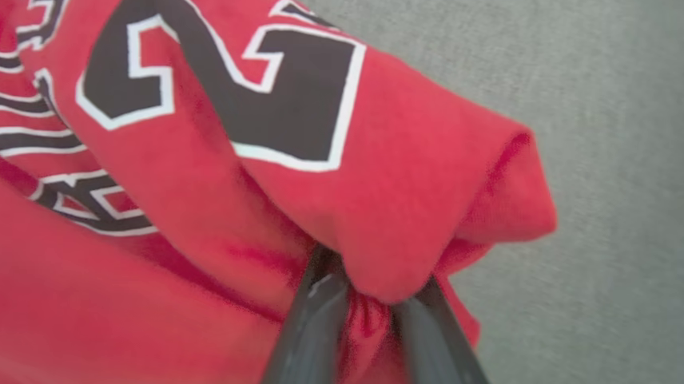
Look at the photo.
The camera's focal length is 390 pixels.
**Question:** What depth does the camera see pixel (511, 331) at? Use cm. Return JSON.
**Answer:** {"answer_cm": 16.2}

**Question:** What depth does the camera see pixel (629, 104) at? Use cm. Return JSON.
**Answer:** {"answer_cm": 20.0}

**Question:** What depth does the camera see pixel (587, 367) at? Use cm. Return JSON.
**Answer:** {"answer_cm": 16.4}

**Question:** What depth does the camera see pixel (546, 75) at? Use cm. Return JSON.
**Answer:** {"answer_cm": 19.6}

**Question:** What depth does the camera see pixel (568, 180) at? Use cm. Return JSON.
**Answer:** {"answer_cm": 18.3}

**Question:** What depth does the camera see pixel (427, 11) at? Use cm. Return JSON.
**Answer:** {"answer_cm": 19.8}

